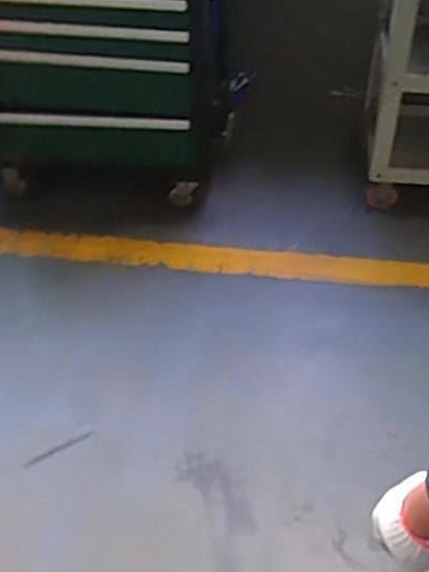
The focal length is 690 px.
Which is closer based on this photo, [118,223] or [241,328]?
[241,328]

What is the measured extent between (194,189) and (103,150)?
0.931ft

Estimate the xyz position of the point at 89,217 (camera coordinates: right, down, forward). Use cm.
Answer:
(-38.3, -21.2, 213.2)

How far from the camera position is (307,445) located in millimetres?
1669

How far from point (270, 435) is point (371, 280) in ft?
1.66

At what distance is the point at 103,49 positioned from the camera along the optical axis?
1.71m

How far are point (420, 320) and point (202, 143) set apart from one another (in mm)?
745

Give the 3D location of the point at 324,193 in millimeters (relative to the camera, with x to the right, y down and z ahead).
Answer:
(326, -274, 2027)

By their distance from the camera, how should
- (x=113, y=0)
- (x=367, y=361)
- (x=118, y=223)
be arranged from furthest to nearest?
1. (x=118, y=223)
2. (x=367, y=361)
3. (x=113, y=0)

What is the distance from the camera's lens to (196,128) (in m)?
1.83

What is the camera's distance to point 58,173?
2.01m

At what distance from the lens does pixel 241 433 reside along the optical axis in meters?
1.67

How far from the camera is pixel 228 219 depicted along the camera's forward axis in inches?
82.04

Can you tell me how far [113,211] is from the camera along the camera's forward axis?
6.912 ft

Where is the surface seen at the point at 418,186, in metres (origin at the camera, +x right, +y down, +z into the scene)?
(0.583, -0.285, 1.942)

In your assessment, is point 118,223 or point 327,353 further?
point 118,223

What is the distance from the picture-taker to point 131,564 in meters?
1.39

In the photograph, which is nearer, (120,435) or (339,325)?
(120,435)

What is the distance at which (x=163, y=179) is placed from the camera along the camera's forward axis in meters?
2.00

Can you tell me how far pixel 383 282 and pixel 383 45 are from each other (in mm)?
667

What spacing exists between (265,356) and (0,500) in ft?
2.26

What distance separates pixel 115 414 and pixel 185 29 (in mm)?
919

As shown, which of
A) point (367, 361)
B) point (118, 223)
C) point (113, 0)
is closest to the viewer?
point (113, 0)
